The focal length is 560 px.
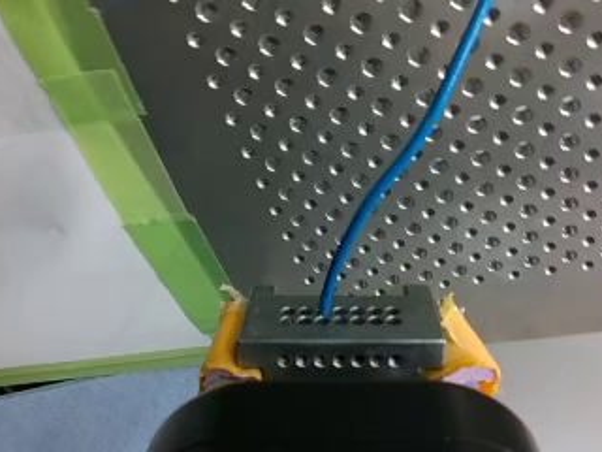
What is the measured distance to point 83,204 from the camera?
1.078 ft

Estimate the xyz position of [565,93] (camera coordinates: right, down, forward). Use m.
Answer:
(0.117, -0.058, 0.247)

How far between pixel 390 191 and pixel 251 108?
0.276ft

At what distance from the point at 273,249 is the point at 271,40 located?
0.13 metres

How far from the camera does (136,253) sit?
35.3 centimetres

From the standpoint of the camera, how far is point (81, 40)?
0.26 meters

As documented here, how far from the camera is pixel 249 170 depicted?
0.30 meters

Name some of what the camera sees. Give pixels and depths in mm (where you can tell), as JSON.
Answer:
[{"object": "blue cable", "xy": [390, 177]}, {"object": "green tape", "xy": [162, 245], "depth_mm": 345}]

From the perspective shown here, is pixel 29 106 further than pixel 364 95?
Yes

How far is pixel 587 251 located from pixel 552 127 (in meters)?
0.09

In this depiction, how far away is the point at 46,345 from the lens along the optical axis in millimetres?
446

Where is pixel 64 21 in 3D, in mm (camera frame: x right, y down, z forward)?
(-101, -87, 252)

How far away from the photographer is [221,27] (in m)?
0.24

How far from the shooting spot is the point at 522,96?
0.25 m

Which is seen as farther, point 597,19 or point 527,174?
point 527,174

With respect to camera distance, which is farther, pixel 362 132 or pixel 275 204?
pixel 275 204

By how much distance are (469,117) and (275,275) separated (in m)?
0.15

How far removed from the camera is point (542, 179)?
28.0 cm
